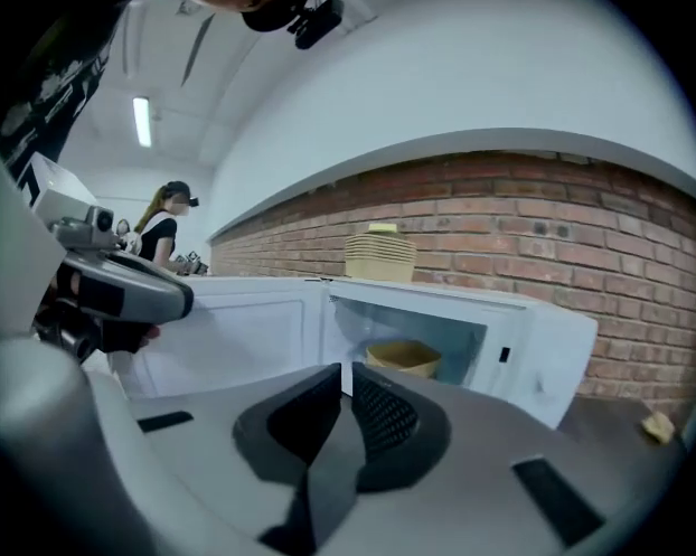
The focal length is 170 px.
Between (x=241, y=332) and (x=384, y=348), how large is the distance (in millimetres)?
302

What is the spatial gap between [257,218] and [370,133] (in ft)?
3.858

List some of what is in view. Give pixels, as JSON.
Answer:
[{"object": "person", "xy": [162, 233]}]

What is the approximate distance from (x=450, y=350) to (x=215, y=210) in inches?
113.42

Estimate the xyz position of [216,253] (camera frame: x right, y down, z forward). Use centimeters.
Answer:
(-232.8, -44.4, 254.0)

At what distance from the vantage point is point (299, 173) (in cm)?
69.4

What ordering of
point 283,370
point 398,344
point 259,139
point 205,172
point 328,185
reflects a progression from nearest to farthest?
point 283,370, point 398,344, point 328,185, point 259,139, point 205,172

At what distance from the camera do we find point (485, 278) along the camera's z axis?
1.276ft

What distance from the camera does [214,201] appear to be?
204.6 cm

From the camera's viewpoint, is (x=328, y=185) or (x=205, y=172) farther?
(x=205, y=172)

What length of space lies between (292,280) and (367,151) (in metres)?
0.479

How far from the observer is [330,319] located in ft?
1.149

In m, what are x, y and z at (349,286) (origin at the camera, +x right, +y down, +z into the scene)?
(0.003, 0.016, 0.302)

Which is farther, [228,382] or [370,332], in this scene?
[370,332]

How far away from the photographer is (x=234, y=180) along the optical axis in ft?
4.571

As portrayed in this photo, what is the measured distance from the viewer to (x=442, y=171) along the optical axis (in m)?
0.448

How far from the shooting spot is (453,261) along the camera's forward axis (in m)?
0.444

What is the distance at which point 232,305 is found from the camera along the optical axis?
0.212m
